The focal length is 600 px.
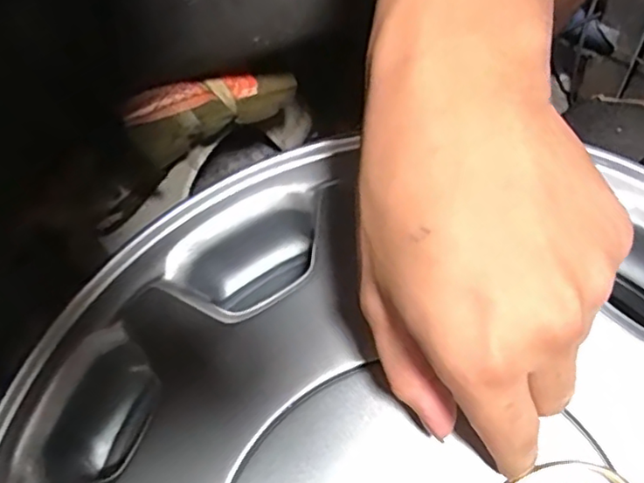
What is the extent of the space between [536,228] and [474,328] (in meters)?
0.034

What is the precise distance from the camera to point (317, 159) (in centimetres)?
33.1

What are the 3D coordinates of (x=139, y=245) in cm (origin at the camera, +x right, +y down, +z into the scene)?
(-9.2, 0.4, 34.1)

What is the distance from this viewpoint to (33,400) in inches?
12.52

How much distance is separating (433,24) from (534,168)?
50 millimetres

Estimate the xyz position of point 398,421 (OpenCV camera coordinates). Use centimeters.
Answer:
(3.4, 7.8, 25.1)

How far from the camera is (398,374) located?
0.212 metres

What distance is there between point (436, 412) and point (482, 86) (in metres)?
0.115

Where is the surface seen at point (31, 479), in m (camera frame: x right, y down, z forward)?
(-0.137, 0.116, 0.313)

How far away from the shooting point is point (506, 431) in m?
0.180

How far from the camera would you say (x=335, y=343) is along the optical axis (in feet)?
0.894

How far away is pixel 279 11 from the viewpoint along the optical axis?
0.403m

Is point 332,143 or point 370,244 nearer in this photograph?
point 370,244

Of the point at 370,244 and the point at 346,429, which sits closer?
the point at 370,244

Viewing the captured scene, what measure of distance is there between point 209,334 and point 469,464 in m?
0.136

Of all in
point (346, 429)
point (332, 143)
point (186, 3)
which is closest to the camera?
point (346, 429)

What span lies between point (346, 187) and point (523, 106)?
6.60 inches

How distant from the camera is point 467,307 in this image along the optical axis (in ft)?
0.542

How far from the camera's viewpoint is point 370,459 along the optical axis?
0.248 m

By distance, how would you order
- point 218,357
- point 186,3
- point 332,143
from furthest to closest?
point 186,3 > point 332,143 > point 218,357

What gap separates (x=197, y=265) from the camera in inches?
13.71

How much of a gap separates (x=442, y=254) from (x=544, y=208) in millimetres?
33

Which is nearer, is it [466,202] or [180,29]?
[466,202]
